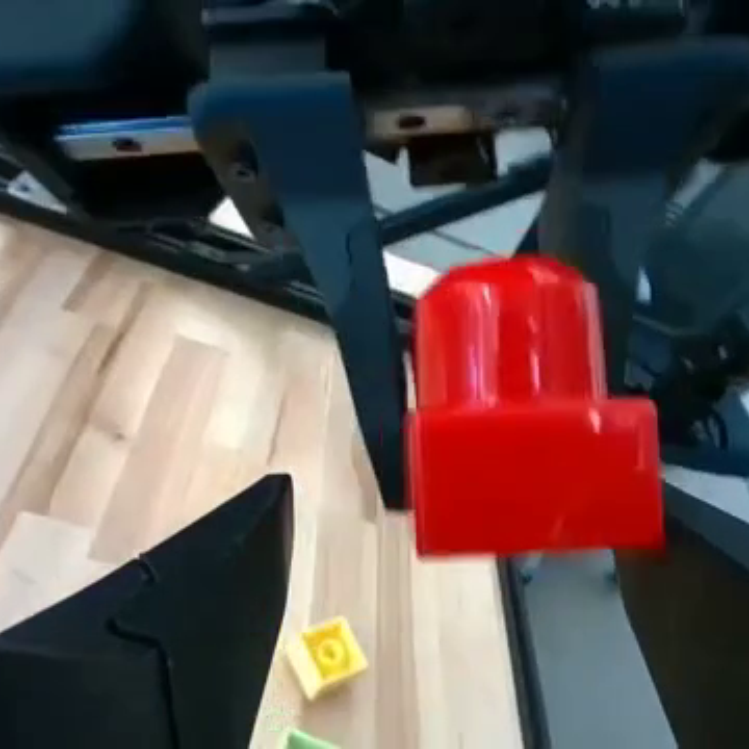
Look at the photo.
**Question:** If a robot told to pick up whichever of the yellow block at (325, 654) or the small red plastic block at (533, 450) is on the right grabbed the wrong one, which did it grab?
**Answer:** the yellow block

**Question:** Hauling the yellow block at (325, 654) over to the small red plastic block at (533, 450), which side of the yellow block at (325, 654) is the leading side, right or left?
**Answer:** right

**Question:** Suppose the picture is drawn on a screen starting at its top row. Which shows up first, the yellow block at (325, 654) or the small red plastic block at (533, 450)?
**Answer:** the small red plastic block

